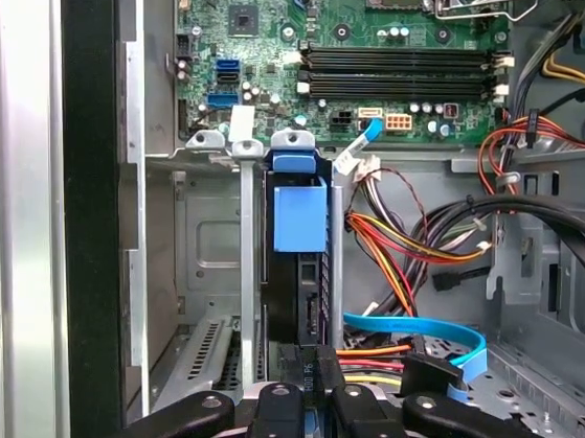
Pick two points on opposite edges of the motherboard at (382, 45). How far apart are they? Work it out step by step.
Physical span ≈ 24.2 cm
Endpoints: (176, 45), (507, 45)
Span in pixels = 507 − 176 = 331 px
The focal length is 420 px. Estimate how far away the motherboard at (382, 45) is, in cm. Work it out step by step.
Distance from the camera = focal length × physical span ÷ span in pixels = 420 × 24.2 ÷ 331 = 30.7 cm
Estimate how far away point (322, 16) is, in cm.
30.0
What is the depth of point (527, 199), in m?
0.248
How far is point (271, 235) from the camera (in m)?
0.168
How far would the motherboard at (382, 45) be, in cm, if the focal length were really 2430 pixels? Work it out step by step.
Distance from the camera = focal length × physical span ÷ span in pixels = 2430 × 24.2 ÷ 331 = 177.7 cm
